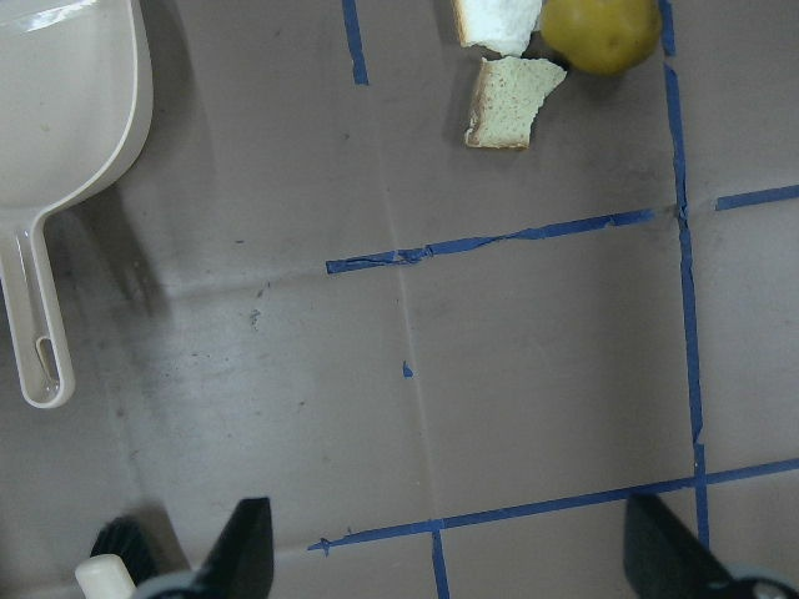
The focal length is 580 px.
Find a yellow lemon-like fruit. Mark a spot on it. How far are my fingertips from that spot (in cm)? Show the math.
Where the fingertips would meet: at (444, 508), depth ≈ 16.0 cm
Yellow lemon-like fruit: at (603, 36), depth ≈ 39.5 cm
Forward = object depth - fingertip depth = 39.5 - 16.0 = 23.5 cm
Right of the fingertips ≈ 12.6 cm
Down from the fingertips ≈ -23.7 cm
Total distance = √(forward² + right² + down²) = √(23.5² + 12.6² + (-23.7)²) = 35.7 cm
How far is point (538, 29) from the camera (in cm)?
43.5
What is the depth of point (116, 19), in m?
0.428
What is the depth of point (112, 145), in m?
0.443
